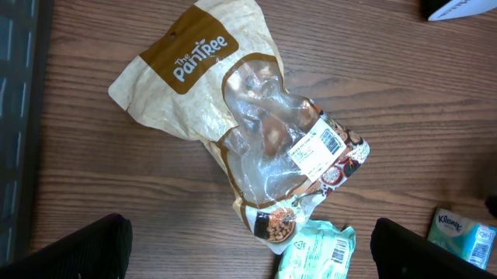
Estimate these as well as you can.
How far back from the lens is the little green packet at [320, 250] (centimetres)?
25.8 centimetres

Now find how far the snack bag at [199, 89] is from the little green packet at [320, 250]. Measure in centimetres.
19.9 centimetres

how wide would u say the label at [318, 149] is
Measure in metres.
0.047 metres

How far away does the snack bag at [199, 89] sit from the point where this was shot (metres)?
0.199 metres

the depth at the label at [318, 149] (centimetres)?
23.2 centimetres

